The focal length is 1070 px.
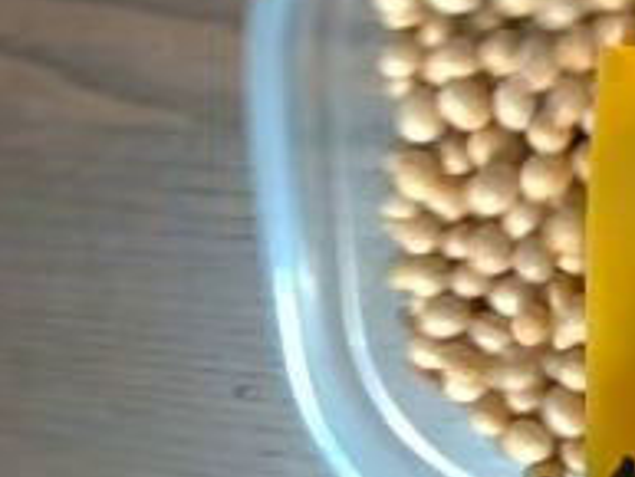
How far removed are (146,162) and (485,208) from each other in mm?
111

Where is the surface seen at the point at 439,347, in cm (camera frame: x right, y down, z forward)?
(1.9, 1.6, 16.3)

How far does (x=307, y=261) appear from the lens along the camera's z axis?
15.4 cm

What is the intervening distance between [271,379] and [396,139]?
0.389 ft

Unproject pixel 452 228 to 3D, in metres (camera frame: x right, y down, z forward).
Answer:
(0.020, -0.001, 0.157)

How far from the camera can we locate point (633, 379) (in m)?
0.109

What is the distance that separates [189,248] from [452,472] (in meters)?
0.106

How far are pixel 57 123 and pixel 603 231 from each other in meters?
0.164

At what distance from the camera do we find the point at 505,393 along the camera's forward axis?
0.163 m

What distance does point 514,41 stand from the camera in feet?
0.466

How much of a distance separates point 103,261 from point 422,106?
13.2 cm

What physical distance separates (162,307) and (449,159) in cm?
12.5

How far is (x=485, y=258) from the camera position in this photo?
0.512 feet

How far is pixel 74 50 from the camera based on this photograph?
9.48 inches

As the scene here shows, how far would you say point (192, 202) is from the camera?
245 millimetres

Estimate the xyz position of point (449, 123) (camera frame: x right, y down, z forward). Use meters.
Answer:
(0.019, -0.016, 0.151)

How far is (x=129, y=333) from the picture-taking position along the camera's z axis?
270mm

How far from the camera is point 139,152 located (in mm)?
245
